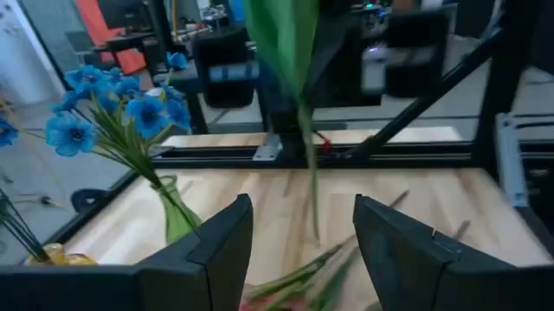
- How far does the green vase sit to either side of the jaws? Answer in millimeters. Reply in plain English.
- Compared with the fingertips, the green vase sits off to the side by 149 millimeters to the left.
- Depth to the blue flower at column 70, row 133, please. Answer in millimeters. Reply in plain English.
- The blue flower at column 70, row 133 appears at a camera distance of 223 millimeters.
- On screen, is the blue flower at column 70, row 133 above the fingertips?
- Yes.
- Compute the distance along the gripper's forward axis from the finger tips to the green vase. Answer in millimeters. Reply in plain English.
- The remaining forward travel before the fingers are even with the green vase is 251 millimeters.
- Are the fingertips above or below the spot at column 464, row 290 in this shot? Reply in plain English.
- The fingertips appear above the spot at column 464, row 290 in the shot.
